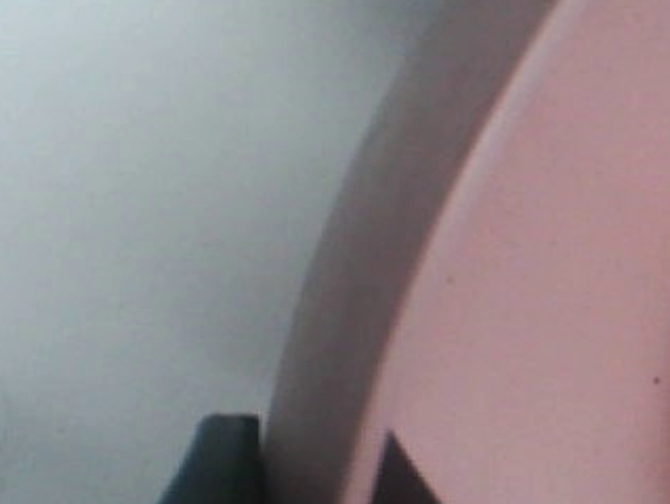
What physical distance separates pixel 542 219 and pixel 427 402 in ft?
0.086

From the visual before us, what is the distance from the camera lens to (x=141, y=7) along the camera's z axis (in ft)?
0.754

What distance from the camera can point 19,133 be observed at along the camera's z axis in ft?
0.723

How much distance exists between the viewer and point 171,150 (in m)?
0.242

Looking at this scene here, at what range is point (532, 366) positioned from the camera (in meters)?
0.129

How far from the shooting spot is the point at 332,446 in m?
0.088

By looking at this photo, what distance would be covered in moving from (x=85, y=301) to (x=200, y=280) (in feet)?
0.097

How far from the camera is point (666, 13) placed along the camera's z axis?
0.127 metres

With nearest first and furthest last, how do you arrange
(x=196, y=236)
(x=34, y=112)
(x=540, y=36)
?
(x=540, y=36) → (x=34, y=112) → (x=196, y=236)

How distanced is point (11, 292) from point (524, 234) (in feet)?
0.458

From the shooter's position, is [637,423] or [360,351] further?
[637,423]

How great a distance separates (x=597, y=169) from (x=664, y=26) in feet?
0.062

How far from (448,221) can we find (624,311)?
0.215ft

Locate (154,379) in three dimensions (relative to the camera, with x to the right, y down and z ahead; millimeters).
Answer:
(-44, 31, 253)

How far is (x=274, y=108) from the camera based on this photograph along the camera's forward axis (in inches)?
10.05

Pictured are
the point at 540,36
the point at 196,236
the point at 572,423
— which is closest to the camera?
the point at 540,36

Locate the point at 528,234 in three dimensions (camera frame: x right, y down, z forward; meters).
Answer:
(0.023, -0.002, 0.125)

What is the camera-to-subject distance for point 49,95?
0.222 metres

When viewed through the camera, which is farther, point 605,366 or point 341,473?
point 605,366

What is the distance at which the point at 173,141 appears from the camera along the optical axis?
24.2 cm

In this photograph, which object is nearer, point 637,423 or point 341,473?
point 341,473

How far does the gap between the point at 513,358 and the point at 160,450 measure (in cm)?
15.1

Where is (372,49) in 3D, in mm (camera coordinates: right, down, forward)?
(10, -52, 268)
